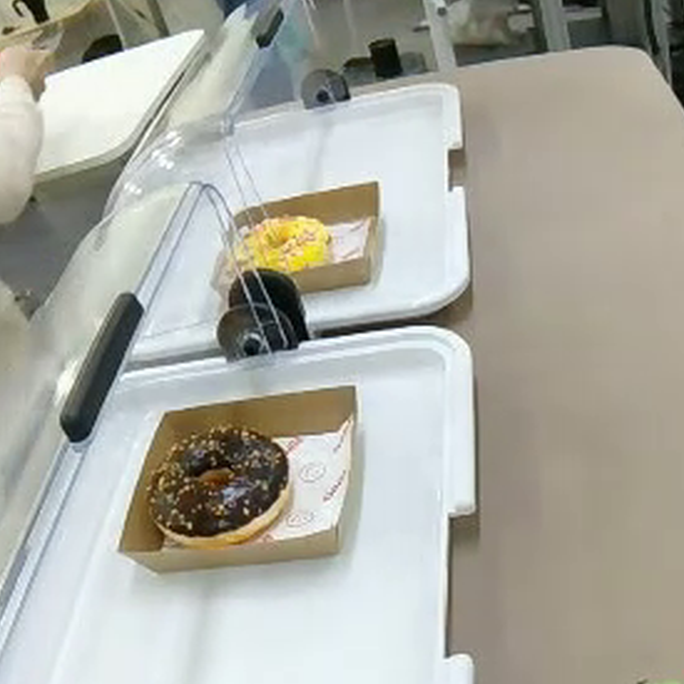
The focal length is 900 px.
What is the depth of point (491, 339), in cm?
64.3
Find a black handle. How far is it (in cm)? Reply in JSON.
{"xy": [113, 339], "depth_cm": 40.0}
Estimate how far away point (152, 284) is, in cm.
46.5
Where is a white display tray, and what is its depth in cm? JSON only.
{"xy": [394, 138], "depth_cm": 91.3}
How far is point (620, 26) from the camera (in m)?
2.677
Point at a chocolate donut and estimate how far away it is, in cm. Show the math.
Position in the image: (217, 488)
Edge pixels: (150, 486), (289, 486)
Apparent size = 289 - 150 = 139 px
True size ≈ 9.1 cm
Depth = focal length · true size / apparent size = 900 · 9.1 / 139 = 58.9 cm
